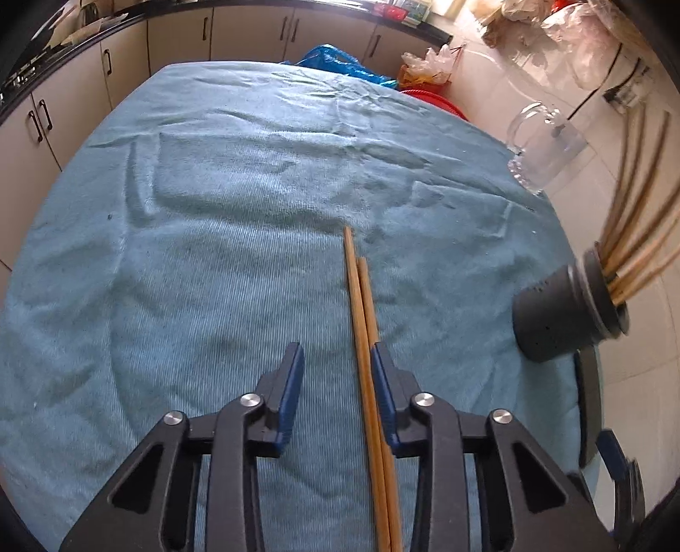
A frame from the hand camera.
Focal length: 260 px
Query: Please tell me the depth of the holder @ (552, 323) as seen from the camera. No need to be exact. Don't use digits. If it isn't there, say "None".
Result: Fifteen centimetres.
Query: How far is the spot at (120, 285) from where the picture was taken? No need to be exact. Don't use digits.
Result: Twelve centimetres.
